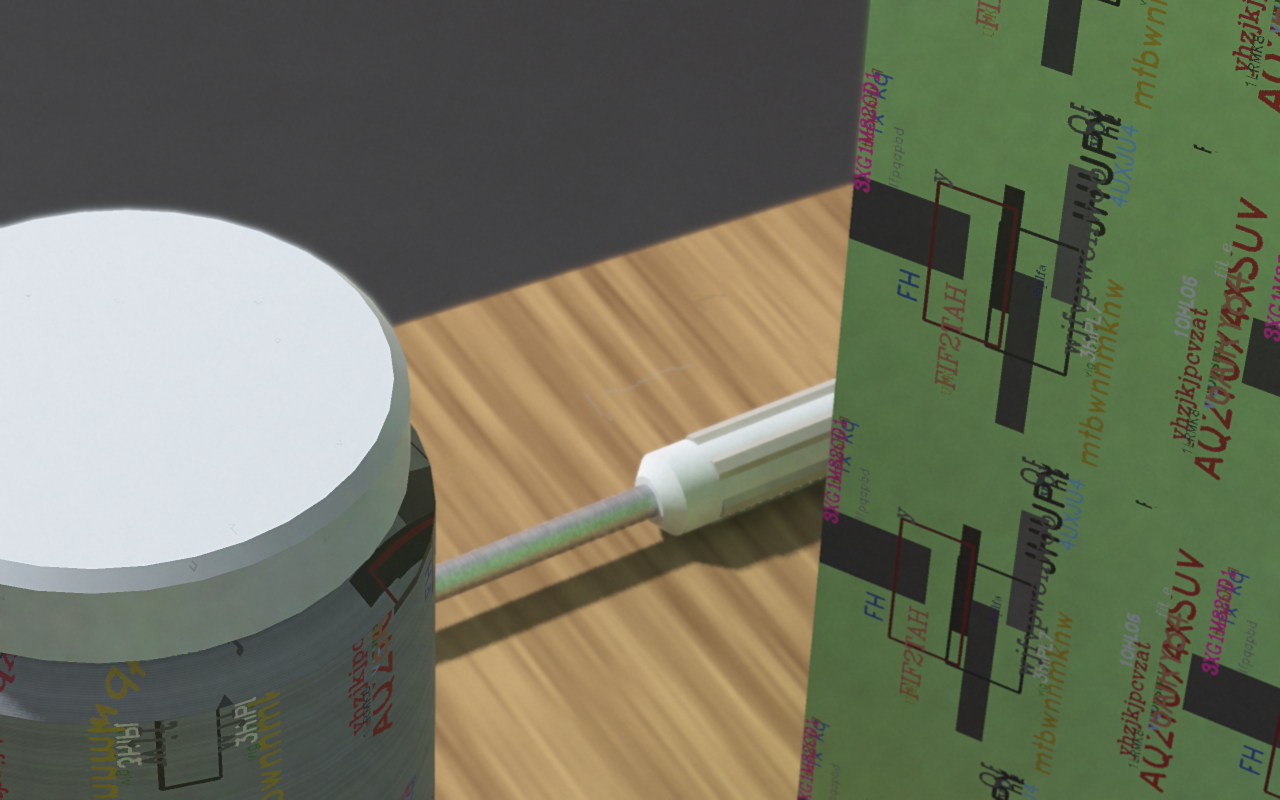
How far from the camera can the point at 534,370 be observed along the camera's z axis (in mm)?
666

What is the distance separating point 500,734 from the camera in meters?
0.59

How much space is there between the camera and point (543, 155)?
1.91 metres

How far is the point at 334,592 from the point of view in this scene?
448 millimetres

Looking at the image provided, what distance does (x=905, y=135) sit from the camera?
1.532ft

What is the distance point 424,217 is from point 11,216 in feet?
0.68

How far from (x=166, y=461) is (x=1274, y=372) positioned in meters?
0.14

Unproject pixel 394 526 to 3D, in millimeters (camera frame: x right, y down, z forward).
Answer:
(-30, 16, 459)

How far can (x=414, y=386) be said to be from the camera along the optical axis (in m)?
0.66

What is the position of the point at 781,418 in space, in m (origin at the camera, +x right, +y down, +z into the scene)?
(0.024, 0.003, 0.634)

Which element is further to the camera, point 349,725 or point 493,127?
point 493,127

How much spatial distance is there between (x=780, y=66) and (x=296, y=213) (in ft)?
0.94

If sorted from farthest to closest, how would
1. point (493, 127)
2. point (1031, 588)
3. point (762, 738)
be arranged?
point (493, 127)
point (762, 738)
point (1031, 588)

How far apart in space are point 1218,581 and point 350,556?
0.12 metres

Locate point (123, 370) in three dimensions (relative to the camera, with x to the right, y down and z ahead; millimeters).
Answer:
(-63, -4, 455)

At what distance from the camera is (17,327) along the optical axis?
1.511 ft

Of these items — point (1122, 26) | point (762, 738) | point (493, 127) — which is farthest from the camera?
point (493, 127)

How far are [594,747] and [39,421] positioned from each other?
0.17 metres

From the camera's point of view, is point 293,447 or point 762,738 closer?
point 293,447

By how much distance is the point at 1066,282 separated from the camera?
467 millimetres

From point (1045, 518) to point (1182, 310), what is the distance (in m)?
0.04

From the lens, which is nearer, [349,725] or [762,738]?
[349,725]

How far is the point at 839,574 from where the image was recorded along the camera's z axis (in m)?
0.52
